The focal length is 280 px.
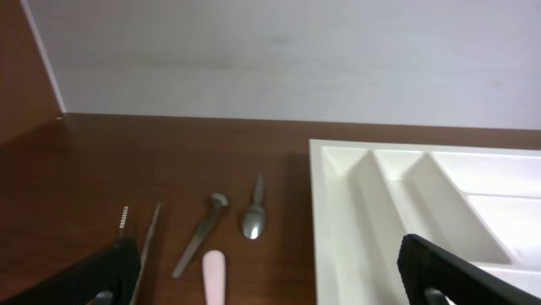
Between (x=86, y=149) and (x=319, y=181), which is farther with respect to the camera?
(x=86, y=149)

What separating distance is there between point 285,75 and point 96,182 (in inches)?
15.56

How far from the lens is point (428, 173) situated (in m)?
0.39

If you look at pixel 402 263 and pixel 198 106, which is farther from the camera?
pixel 198 106

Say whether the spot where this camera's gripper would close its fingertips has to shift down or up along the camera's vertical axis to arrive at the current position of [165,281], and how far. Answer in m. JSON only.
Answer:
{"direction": "down", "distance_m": 0.095}

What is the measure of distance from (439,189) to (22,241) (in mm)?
516

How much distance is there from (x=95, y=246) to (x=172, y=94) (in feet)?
1.27

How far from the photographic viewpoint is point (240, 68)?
22.69 inches

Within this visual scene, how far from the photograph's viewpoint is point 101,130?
573 millimetres

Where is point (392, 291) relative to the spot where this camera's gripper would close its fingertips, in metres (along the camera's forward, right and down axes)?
(0.170, 0.119, 0.101)

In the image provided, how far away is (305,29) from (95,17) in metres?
0.42

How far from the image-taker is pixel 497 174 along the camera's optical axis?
411mm

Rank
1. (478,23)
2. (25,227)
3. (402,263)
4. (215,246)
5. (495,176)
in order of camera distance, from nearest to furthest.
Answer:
(402,263) → (215,246) → (25,227) → (495,176) → (478,23)

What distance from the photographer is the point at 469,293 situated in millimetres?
63

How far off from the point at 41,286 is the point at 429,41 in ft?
2.06

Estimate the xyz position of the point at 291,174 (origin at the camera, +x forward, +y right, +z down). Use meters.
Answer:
(0.437, 0.031, 0.035)

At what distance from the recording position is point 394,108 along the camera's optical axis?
59.2 centimetres

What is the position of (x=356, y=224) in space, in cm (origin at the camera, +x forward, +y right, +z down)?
(34.0, 10.5, 8.9)

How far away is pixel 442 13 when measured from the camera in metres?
0.49

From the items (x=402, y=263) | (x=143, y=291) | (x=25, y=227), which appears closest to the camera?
(x=402, y=263)

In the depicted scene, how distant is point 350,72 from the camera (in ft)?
1.84

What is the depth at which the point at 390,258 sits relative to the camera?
29.4 cm

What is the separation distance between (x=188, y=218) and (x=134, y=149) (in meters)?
0.23

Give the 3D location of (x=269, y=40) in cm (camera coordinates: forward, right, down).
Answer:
(54.5, -0.5, -22.4)

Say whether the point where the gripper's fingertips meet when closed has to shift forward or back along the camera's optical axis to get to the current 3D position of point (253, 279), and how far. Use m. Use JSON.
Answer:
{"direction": "forward", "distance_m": 0.182}

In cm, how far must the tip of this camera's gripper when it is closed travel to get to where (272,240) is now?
23.6

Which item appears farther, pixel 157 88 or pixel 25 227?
pixel 157 88
